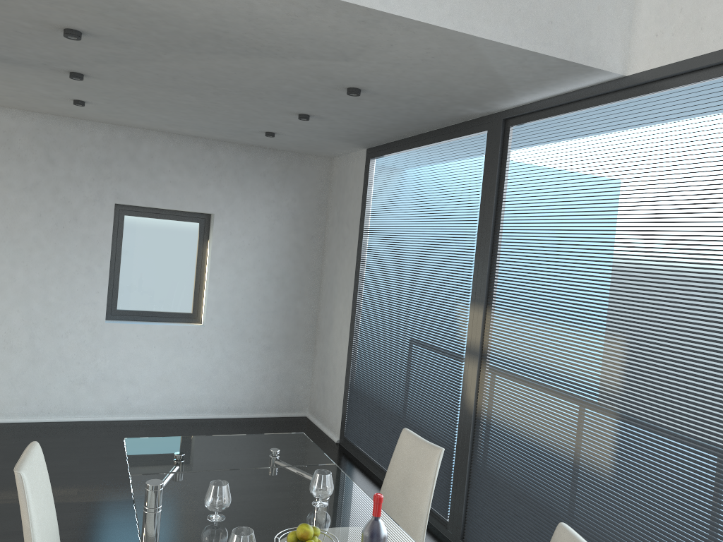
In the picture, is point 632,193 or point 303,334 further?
point 303,334

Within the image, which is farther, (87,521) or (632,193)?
(87,521)

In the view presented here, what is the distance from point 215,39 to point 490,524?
9.81 feet

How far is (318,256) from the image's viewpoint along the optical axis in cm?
651

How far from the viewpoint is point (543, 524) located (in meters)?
3.21

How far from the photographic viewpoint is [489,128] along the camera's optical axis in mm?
3906

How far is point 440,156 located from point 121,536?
124 inches

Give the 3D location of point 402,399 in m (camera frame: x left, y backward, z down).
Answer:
(-0.31, -4.71, 0.97)

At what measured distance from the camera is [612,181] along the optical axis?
2.98m

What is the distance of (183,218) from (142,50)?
3027 millimetres

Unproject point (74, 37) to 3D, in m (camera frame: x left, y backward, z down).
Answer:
(1.39, -3.03, -1.13)

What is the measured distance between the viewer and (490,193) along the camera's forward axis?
151 inches

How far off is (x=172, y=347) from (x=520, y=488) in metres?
3.74

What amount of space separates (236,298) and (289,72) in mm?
3225

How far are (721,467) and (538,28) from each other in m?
1.91

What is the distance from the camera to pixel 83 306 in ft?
18.5

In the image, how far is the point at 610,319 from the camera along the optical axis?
2935 millimetres

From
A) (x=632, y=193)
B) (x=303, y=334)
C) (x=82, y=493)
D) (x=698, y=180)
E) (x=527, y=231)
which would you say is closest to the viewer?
(x=698, y=180)

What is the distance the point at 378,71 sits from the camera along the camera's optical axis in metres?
3.22

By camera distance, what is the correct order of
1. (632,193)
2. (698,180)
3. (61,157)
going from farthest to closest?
(61,157), (632,193), (698,180)

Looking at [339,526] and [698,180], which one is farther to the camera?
[698,180]

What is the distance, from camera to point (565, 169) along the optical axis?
3286mm

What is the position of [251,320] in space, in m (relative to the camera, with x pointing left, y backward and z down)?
(1.10, -6.27, 0.49)
